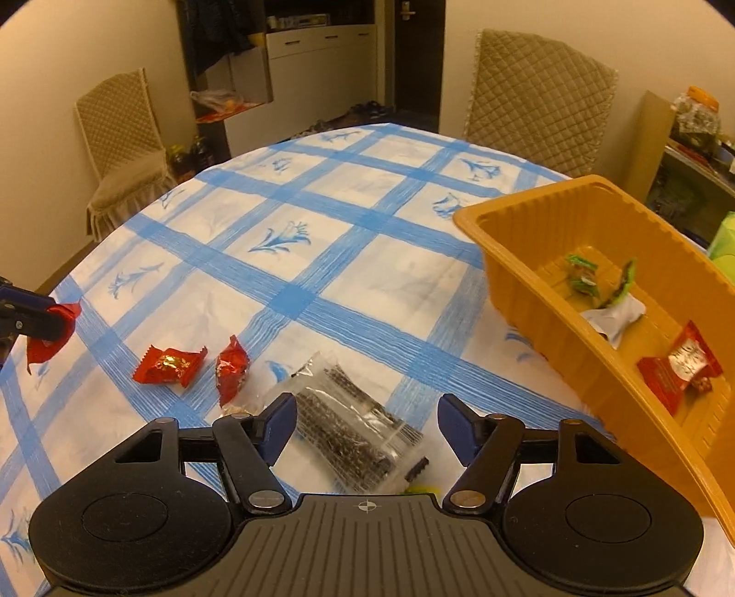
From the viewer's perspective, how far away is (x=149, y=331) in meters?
0.232

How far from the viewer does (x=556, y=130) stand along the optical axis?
31.12 inches

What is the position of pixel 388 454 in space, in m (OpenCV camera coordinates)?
(0.010, 0.065, 0.155)

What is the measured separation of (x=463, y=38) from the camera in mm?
883

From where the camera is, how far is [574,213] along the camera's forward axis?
261mm

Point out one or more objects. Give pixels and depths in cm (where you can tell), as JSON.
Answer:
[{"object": "candy", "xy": [680, 368]}, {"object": "white wrapper", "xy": [615, 317], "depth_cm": 19.9}]

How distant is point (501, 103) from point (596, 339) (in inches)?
39.13

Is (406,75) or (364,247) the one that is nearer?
(364,247)

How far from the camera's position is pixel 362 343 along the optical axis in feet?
0.728

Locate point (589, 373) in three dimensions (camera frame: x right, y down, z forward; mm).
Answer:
(125, 32, 164)

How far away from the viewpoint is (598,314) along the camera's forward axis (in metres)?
0.195

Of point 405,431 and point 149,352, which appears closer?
point 405,431

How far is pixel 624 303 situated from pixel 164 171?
170.8 cm

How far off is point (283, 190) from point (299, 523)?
364mm

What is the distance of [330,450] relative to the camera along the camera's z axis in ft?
0.519

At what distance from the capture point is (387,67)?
244.8 cm

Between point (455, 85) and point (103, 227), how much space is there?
1667mm

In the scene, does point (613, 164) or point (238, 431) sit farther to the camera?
point (613, 164)
